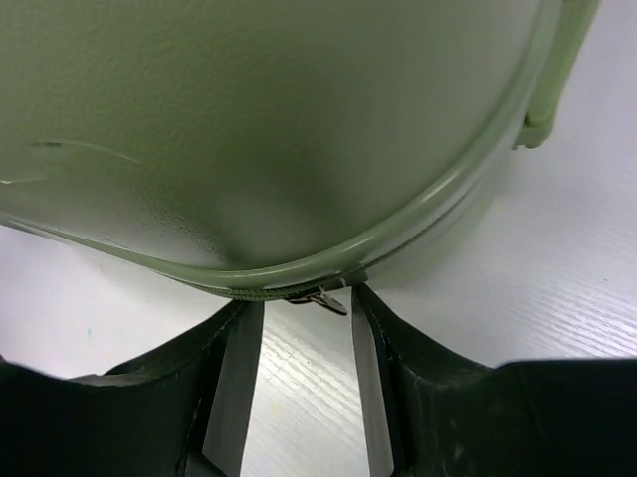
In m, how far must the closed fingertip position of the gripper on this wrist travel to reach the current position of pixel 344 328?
0.093

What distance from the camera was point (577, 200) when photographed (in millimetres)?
201

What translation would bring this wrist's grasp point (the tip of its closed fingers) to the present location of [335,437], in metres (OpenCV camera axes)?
(0.014, 0.091, 0.071)

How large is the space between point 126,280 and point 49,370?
10.7 centimetres

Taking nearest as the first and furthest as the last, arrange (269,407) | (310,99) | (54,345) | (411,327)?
(310,99)
(411,327)
(269,407)
(54,345)

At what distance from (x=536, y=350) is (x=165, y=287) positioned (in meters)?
0.249

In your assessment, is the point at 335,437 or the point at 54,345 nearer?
the point at 335,437

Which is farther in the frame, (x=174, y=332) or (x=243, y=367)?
(x=174, y=332)

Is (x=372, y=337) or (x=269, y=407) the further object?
(x=269, y=407)

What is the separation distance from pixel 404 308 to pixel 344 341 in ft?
0.132

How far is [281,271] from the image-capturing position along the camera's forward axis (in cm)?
11.5

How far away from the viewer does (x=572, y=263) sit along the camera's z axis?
7.64 inches

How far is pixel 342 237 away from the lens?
0.354 feet

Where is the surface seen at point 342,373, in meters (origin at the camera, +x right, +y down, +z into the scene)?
(0.013, 0.076, 0.227)

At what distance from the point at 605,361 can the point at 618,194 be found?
20.6 cm

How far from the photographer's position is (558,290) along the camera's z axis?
0.194 meters

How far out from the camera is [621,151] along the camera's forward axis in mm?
198

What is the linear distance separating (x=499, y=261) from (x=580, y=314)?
4.4 centimetres

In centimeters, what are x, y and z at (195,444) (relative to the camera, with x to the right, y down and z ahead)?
(-2.2, 3.6, 6.8)

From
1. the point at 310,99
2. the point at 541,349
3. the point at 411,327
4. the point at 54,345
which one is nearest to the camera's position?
the point at 310,99

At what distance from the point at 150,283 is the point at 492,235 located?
0.810ft

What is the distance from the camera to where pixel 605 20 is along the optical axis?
0.217m

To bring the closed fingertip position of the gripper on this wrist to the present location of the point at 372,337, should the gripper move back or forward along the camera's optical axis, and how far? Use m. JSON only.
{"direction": "back", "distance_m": 0.057}

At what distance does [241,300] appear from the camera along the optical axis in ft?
0.412

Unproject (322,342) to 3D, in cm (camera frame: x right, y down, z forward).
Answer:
(0.1, 6.1, 23.7)

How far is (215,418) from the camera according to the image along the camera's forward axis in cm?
7.9

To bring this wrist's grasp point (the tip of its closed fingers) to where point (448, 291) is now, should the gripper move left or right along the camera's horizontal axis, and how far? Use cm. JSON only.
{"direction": "right", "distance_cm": 7.5}
